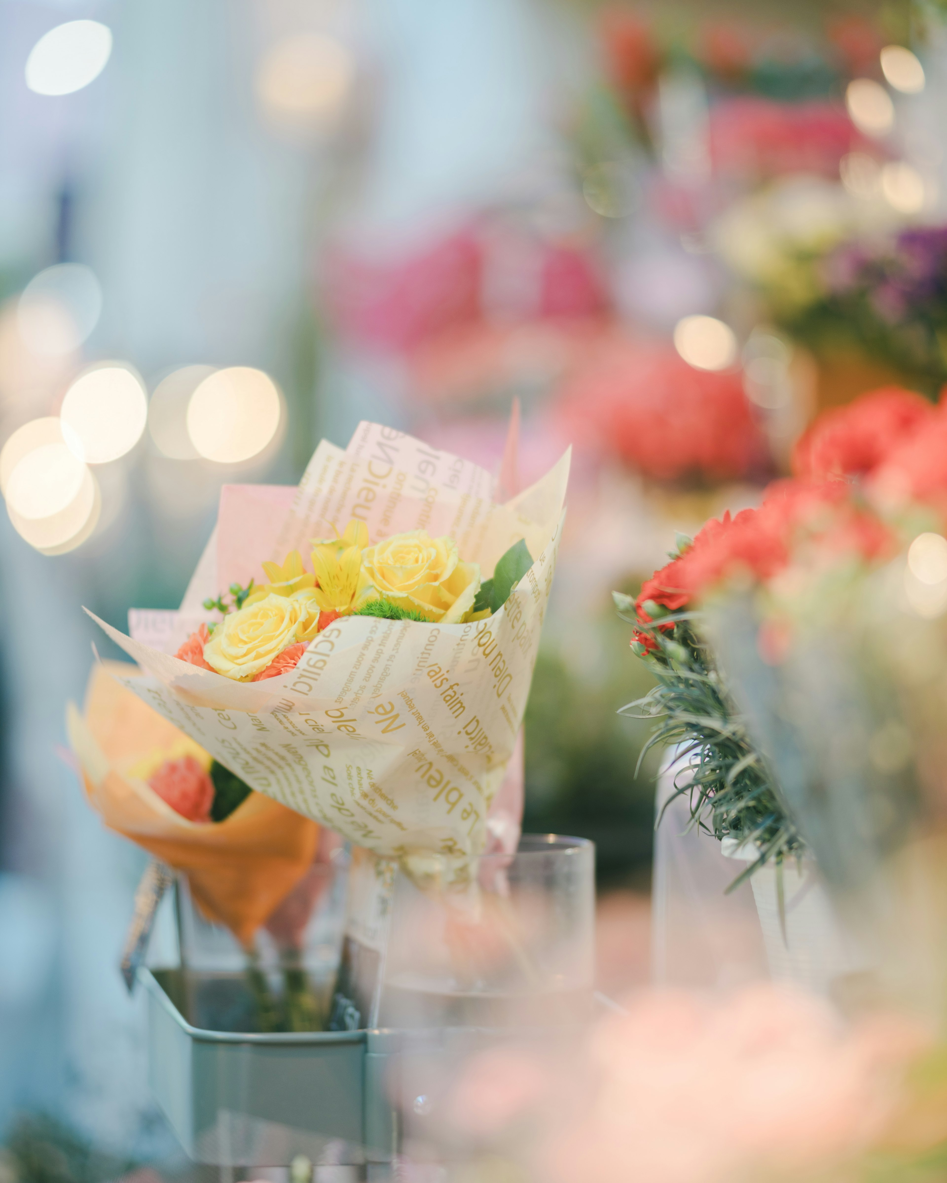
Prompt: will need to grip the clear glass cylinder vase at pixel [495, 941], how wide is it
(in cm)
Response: That'd be about 11.4 cm.

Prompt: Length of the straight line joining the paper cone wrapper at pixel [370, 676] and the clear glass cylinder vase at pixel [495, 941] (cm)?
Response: It comes to 20.3 cm.

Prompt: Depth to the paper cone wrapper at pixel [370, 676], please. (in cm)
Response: About 86.6 cm.

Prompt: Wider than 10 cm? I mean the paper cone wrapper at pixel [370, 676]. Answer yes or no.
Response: Yes.

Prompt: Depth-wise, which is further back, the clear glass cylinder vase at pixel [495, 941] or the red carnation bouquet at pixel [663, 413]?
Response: I'd go with the red carnation bouquet.

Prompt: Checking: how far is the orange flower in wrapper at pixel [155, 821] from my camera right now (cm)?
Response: Maybe 102.5 cm.

